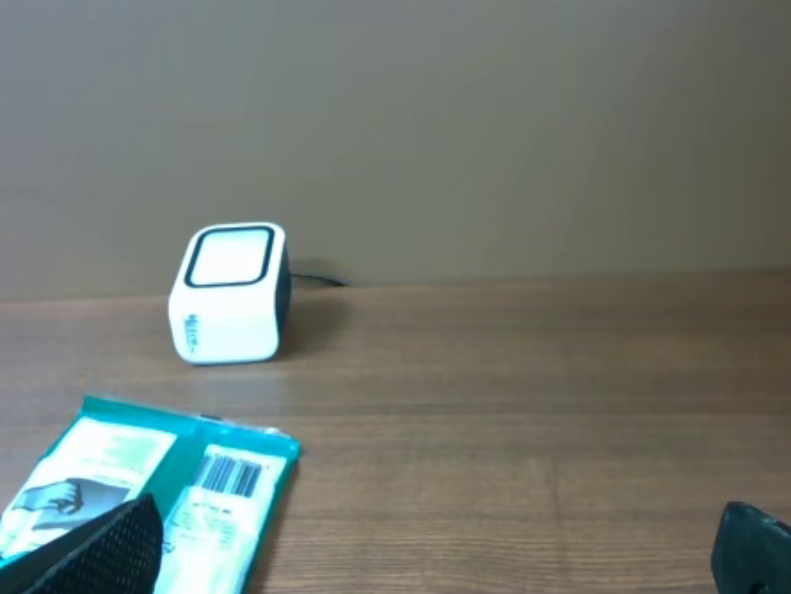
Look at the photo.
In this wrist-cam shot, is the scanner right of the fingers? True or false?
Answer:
false
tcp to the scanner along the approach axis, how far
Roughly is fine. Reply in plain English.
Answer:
Depth-wise, along the approach, the scanner lies in front of the fingers by 372 mm.
